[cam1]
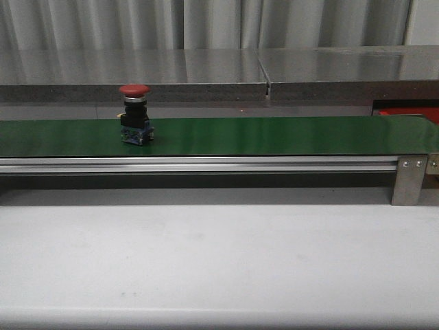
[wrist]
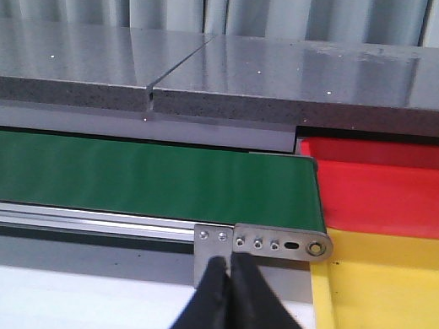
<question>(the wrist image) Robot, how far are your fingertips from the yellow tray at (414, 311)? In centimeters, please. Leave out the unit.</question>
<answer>29.6</answer>
